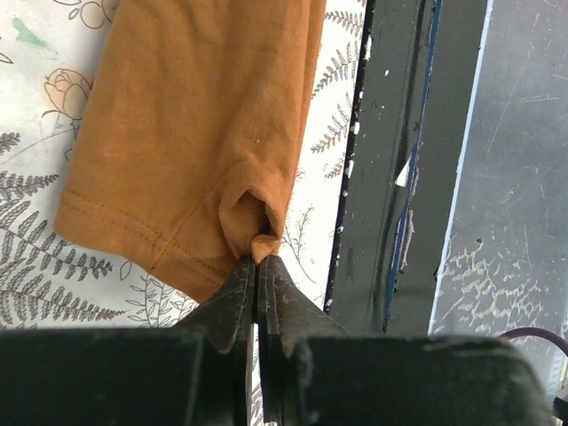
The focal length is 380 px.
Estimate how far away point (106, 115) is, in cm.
14.9
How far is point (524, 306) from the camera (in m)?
0.44
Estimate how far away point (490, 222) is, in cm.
35.4
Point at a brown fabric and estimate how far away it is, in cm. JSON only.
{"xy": [176, 197], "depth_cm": 16.3}
